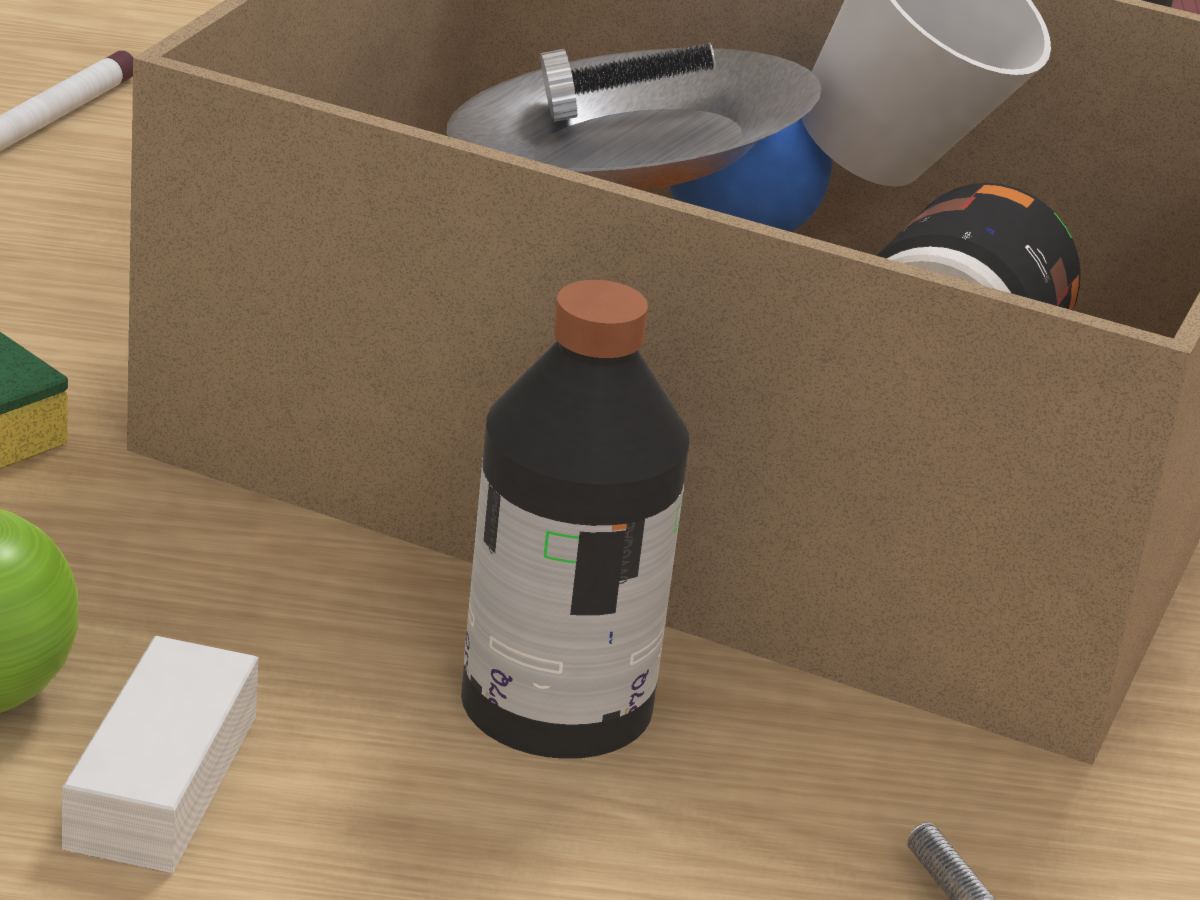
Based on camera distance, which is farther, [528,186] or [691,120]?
[691,120]

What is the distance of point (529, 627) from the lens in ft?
3.182

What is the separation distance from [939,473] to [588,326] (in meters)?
0.146

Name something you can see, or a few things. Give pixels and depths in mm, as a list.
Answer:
- block (160, 754): 931 mm
- cup (918, 80): 1139 mm

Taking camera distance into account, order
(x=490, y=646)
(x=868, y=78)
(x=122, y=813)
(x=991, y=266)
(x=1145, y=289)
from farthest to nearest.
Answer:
(x=1145, y=289) > (x=868, y=78) > (x=991, y=266) > (x=490, y=646) > (x=122, y=813)

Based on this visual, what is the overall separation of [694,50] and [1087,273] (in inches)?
8.35

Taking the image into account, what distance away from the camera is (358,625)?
1.052 metres

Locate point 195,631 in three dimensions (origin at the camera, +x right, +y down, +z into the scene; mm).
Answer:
(-147, 66, 1038)

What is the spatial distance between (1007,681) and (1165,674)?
0.287 feet

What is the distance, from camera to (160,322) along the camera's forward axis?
110.3 cm

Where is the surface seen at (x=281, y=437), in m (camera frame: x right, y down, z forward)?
(-0.123, -0.005, 1.104)

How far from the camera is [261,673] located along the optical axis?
40.17 inches

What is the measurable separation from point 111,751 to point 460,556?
0.205m

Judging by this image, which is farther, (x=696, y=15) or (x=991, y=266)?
(x=696, y=15)

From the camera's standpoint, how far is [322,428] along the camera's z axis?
3.590 ft

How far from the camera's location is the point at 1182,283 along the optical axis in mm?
1246

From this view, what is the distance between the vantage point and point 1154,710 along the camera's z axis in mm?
1056

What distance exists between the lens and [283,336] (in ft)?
3.549
